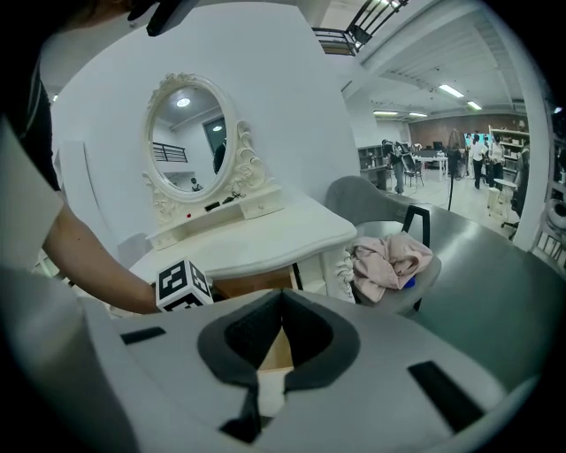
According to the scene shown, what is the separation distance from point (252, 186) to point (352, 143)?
576 millimetres

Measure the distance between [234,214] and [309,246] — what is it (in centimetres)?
43.1

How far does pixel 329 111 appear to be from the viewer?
0.532 m

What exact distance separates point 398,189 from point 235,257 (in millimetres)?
3747

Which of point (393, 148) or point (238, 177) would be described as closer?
point (238, 177)

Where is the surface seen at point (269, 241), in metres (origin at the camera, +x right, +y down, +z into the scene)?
(-0.031, 0.042, 0.336)

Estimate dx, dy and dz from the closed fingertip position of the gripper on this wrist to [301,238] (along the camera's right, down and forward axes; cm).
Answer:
(5.2, -2.1, 19.8)

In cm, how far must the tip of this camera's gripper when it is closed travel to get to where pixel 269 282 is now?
30.9

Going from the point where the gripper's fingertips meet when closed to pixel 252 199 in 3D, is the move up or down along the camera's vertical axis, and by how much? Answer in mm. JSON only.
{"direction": "up", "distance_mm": 151}

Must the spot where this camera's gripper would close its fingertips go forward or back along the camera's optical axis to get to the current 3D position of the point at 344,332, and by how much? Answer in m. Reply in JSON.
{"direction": "back", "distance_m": 0.061}

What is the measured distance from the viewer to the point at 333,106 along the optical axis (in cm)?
52.4

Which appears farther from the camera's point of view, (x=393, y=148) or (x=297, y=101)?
(x=393, y=148)

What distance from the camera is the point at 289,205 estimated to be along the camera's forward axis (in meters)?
0.566

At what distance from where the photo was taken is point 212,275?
0.278 m

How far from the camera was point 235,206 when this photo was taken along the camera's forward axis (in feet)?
1.864

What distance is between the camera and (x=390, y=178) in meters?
2.969

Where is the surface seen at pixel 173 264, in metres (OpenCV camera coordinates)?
(-0.182, 0.067, 0.185)

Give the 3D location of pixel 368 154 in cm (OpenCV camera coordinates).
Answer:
(232.3, -188.4, 297.5)

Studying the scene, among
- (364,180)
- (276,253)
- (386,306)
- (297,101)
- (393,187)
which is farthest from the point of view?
(393,187)

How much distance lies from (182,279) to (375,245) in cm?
67.4

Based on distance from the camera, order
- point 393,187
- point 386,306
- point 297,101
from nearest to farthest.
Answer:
1. point 386,306
2. point 297,101
3. point 393,187

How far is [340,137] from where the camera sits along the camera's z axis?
23.14 inches

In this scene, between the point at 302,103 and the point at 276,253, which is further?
the point at 302,103

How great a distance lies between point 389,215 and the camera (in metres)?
0.610

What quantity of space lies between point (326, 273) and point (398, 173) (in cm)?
352.5

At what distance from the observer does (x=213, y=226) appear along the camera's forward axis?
0.615m

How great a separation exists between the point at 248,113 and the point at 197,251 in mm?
612
